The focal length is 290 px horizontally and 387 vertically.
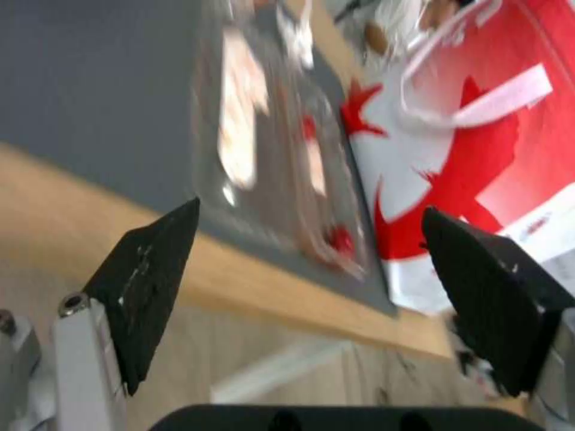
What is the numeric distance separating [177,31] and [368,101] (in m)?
0.333

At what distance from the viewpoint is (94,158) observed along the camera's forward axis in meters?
0.159

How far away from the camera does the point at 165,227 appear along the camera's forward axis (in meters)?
0.096

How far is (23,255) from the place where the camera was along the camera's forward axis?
0.121 metres

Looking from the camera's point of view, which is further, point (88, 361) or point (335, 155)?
point (335, 155)

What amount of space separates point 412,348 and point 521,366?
0.358m

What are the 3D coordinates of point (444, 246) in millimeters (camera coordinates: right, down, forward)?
(59, 9, 109)

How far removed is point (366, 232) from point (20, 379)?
15.70 inches

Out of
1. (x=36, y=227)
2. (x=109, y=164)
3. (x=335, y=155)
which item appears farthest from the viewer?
(x=335, y=155)

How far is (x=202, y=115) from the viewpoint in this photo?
0.791 feet

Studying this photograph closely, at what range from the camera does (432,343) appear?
459 mm

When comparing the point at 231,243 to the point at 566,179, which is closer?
the point at 231,243

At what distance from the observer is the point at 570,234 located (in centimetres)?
34.4

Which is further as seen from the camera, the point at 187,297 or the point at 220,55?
the point at 220,55

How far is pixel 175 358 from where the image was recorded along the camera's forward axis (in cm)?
107.0

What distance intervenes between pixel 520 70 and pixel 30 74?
0.430 meters

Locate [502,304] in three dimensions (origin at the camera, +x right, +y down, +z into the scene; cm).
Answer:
(6.2, 1.9, 8.2)

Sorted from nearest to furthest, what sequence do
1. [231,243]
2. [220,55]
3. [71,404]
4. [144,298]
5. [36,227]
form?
1. [71,404]
2. [144,298]
3. [36,227]
4. [231,243]
5. [220,55]

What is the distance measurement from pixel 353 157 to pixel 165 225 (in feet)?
1.446

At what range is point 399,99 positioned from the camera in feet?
1.467

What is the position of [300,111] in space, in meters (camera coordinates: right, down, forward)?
(0.019, -0.109, 0.402)

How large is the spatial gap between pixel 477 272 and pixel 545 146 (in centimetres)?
31.7

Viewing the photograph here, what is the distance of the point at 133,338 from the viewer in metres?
0.079
